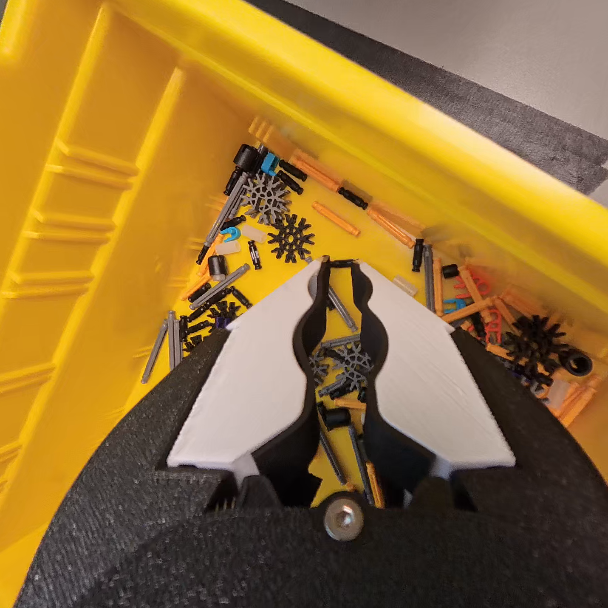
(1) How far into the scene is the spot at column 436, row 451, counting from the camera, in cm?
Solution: 6.3 centimeters
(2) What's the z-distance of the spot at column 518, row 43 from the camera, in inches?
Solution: 4.8 inches
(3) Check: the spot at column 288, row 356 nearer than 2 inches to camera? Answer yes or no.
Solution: no
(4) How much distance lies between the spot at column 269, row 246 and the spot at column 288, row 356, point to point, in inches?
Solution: 3.6 inches
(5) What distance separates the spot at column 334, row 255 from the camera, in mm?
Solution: 158 millimeters
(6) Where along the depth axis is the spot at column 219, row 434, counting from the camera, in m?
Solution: 0.071 meters
